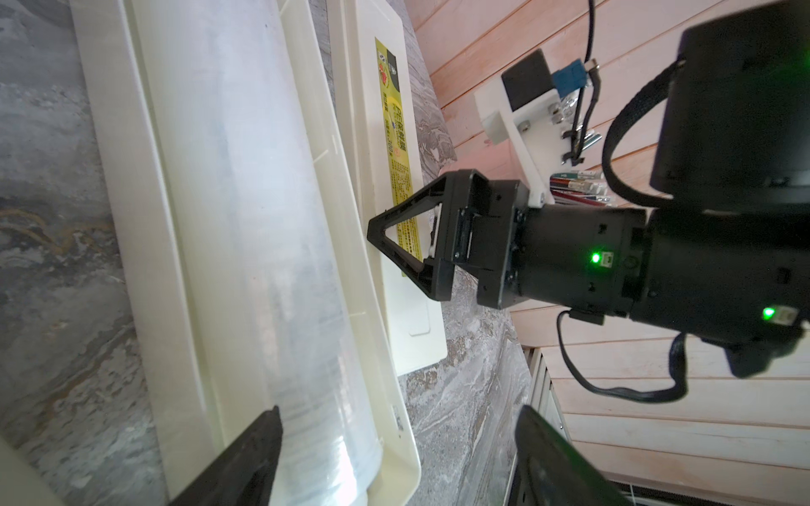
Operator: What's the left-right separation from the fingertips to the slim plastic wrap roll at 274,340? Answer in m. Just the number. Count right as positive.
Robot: -0.043
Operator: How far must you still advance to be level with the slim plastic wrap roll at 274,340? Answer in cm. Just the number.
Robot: 1.5
